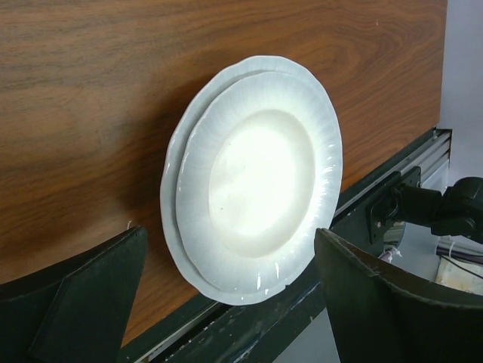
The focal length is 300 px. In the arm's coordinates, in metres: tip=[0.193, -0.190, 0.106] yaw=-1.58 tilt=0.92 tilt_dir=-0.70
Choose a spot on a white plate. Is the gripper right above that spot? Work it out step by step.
White plate: pixel (260, 175)
Where the gripper would land: (179, 210)
Offset right in the picture: about 0.098 m
Offset up in the picture: about 0.010 m
Picture right, in the arm's axes = (cos(yaw), sin(yaw)) = (cos(-1.58), sin(-1.58)) = (-0.009, -1.000)
Picture up, in the arm's axes = (-sin(yaw), cos(yaw)) = (1.000, -0.009)
Move = offset right * picture right + offset up * picture up = 0.098 * (-0.009, -1.000) + 0.010 * (1.000, -0.009) = (0.009, -0.098) m
New position = tip + move = (0.193, -0.190) + (0.009, -0.098) = (0.202, -0.288) m
Distance to move = sqrt(0.009^2 + (-0.098)^2) = 0.098 m
Lined up (within 0.02 m)? 0.098 >= 0.02, so no
